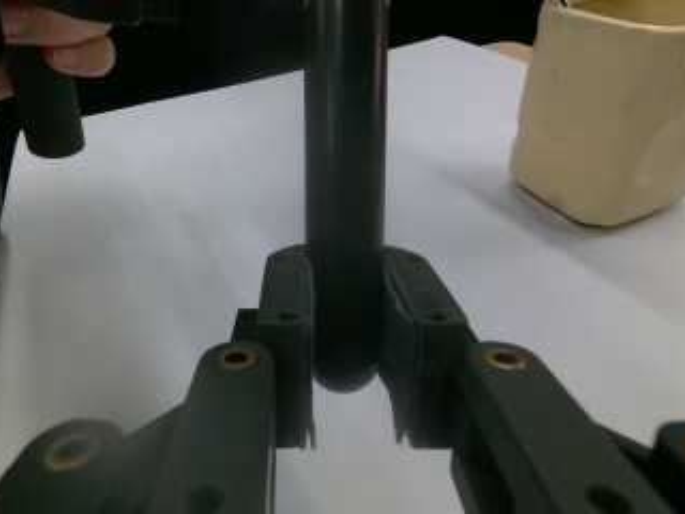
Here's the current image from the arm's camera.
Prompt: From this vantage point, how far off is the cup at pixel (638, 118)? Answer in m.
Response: approx. 0.231 m

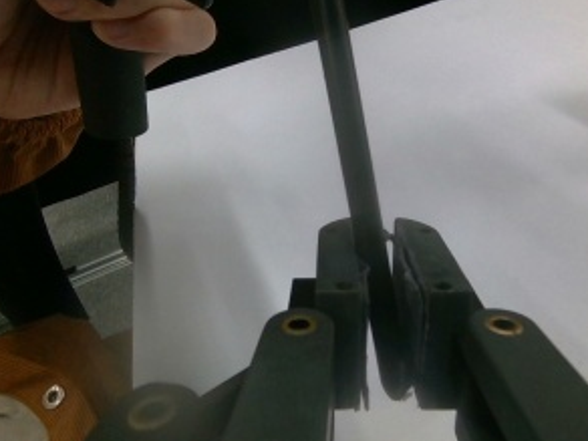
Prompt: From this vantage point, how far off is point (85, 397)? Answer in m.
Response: approx. 0.256 m

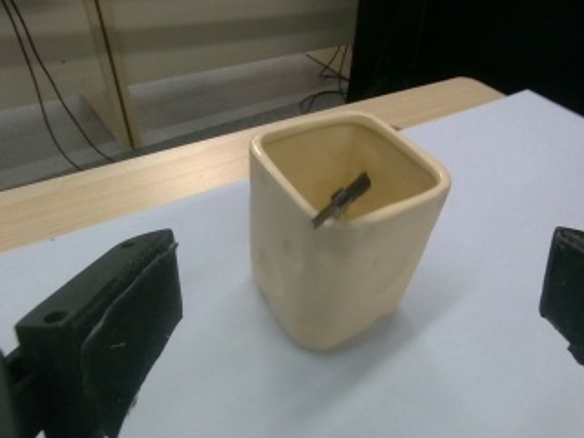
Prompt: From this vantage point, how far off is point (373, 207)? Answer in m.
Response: approx. 0.246 m

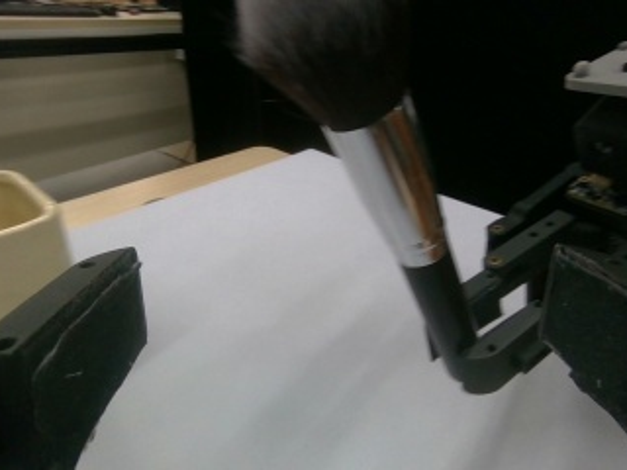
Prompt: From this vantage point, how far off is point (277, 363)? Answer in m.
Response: approx. 0.279 m

